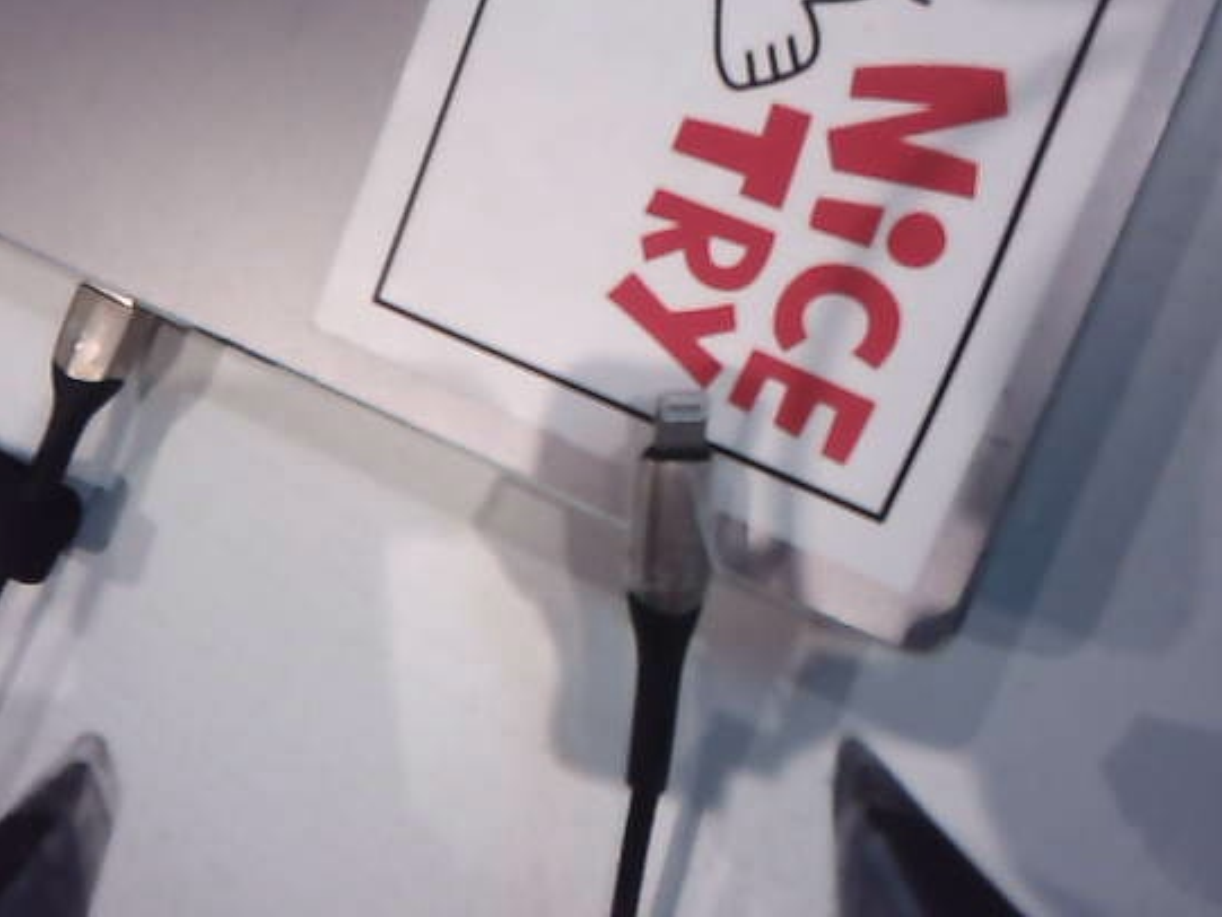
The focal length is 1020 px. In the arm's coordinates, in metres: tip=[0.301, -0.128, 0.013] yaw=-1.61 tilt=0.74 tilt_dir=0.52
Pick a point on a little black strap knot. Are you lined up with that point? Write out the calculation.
Little black strap knot: pixel (5, 488)
Where the gripper would land if lowered straight down: (616, 708)
Gap right in the picture ≈ -0.125 m
Gap up in the picture ≈ 0.025 m
Picture right, in the arm's axes = (cos(yaw), sin(yaw)) = (cos(-1.61), sin(-1.61)) = (-0.039, -0.999)
Picture up, in the arm's axes = (-sin(yaw), cos(yaw)) = (0.999, -0.039)
Move = gap right · picture right + gap up · picture up = -0.125 · (-0.039, -0.999) + 0.025 · (0.999, -0.039) = (0.030, 0.124) m
Goal = tip + move = (0.301, -0.128) + (0.030, 0.124) = (0.331, -0.004) m
Distance to move = √(0.030² + 0.124²) = 0.128 m
Lined up (within 0.02 m)? 0.128 ≥ 0.02, so no
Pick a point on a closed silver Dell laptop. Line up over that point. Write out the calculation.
Closed silver Dell laptop: pixel (132, 57)
Where the gripper would land if lowered straight down: (616, 708)
Gap right in the picture ≈ -0.083 m
Gap up in the picture ≈ 0.096 m
Picture right, in the arm's axes = (cos(yaw), sin(yaw)) = (cos(-1.61), sin(-1.61)) = (-0.039, -0.999)
Picture up, in the arm's axes = (-sin(yaw), cos(yaw)) = (0.999, -0.039)
Move = gap right · picture right + gap up · picture up = -0.083 · (-0.039, -0.999) + 0.096 · (0.999, -0.039) = (0.099, 0.079) m
Goal = tip + move = (0.301, -0.128) + (0.099, 0.079) = (0.400, -0.049) m
Distance to move = √(0.099² + 0.079²) = 0.127 m
Already lined up (within 0.02 m)? 0.127 ≥ 0.02, so no
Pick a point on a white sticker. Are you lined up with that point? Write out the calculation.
White sticker: pixel (789, 147)
Where the gripper would land if lowered straight down: (616, 708)
Gap right in the picture ≈ 0.022 m
Gap up in the picture ≈ 0.071 m
Picture right, in the arm's axes = (cos(yaw), sin(yaw)) = (cos(-1.61), sin(-1.61)) = (-0.039, -0.999)
Picture up, in the arm's axes = (-sin(yaw), cos(yaw)) = (0.999, -0.039)
Move = gap right · picture right + gap up · picture up = 0.022 · (-0.039, -0.999) + 0.071 · (0.999, -0.039) = (0.070, -0.025) m
Goal = tip + move = (0.301, -0.128) + (0.070, -0.025) = (0.371, -0.153) m
Distance to move = √(0.070² + (-0.025)²) = 0.074 m
Lined up (within 0.02 m)? 0.074 ≥ 0.02, so no
